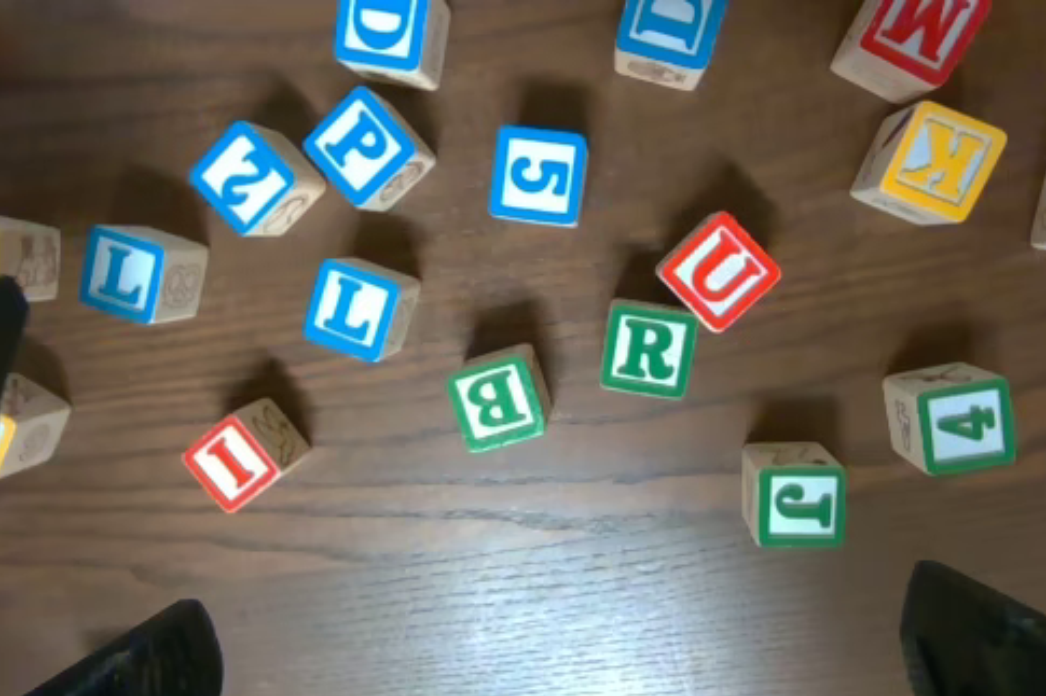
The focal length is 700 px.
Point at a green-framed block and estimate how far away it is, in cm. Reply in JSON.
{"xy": [652, 330], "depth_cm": 24.1}
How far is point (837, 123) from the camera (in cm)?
25.1
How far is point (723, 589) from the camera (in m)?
0.289
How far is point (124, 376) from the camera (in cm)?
29.7
